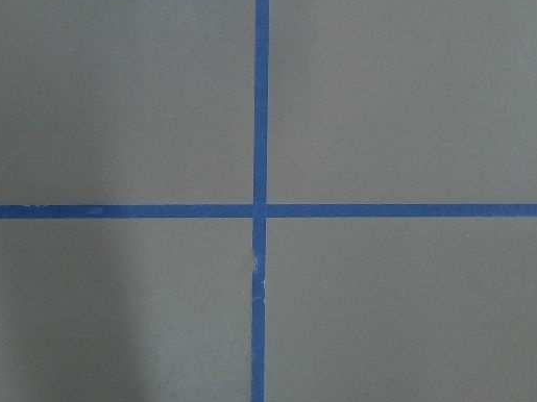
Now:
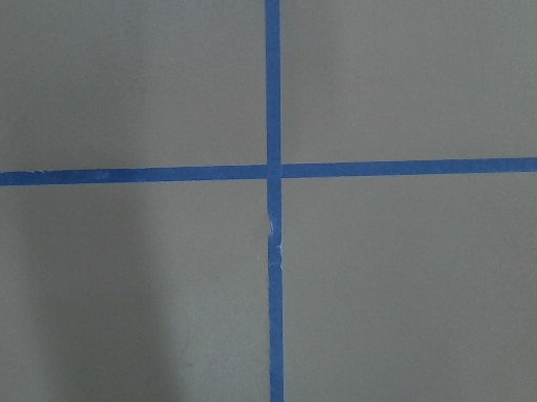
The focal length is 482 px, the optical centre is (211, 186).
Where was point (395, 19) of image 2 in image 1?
[375, 72]
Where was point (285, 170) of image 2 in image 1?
[270, 210]
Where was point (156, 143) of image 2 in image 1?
[148, 181]
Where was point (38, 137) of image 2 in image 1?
[34, 173]
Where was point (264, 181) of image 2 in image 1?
[250, 220]
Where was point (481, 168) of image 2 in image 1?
[451, 212]
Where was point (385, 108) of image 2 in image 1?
[364, 154]
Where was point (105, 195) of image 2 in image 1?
[98, 229]
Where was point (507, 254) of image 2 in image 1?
[474, 293]
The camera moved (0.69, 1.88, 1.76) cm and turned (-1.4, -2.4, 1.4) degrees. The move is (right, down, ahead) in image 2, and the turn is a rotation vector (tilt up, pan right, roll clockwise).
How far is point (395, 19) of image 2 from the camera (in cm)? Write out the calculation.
Same point in image 1: (375, 72)
Lens distortion: small
Corrected for the turn = (375, 72) rotated by (1.4, 2.4, -1.4) degrees = (396, 53)
Parallax in y = 53 − 19 = 34 px
Pixels from centre = 53 − 186 = -133 px
Depth = (focal length × move down − pixels from centre × move ahead) / parallax = (482 × 1.88 − (-133) × 1.76) / 34 = (906.16 − (-234.08)) / 34 = 1140.24 / 34 = 33.5 cm
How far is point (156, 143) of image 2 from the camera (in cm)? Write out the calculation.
Same point in image 1: (148, 181)
Lens distortion: small
Corrected for the turn = (148, 181) rotated by (1.4, 2.4, -1.4) degrees = (168, 171)
Parallax in y = 171 − 143 = 28 px
Pixels from centre = 171 − 186 = -15 px
Depth = (focal length × move down − pixels from centre × move ahead) / parallax = (482 × 1.88 − (-15) × 1.76) / 28 = (906.16 − (-26.4)) / 28 = 932.56 / 28 = 33.3 cm
